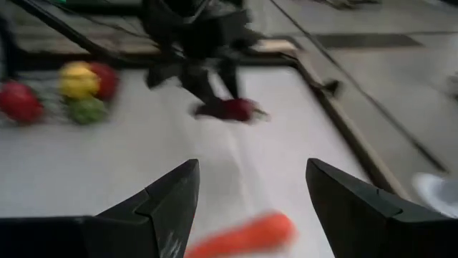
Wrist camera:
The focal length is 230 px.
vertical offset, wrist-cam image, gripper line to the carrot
Approximately 17.8 centimeters down.
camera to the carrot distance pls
30.3 centimeters.
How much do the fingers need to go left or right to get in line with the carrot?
It comes to 2.8 centimeters right.
